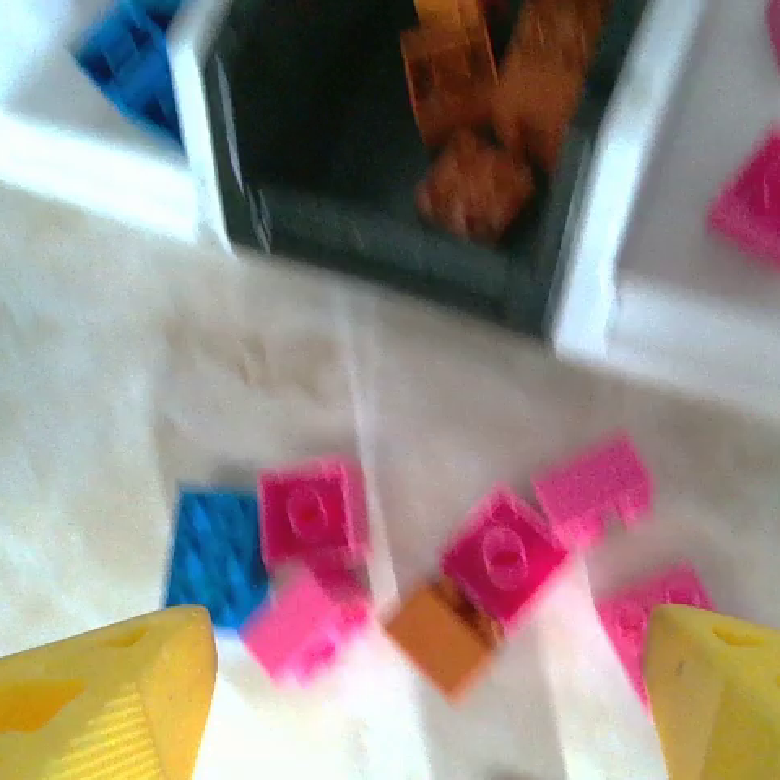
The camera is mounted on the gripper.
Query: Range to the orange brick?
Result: approx. 18.7 cm
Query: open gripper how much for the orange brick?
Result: approx. 3.0 cm
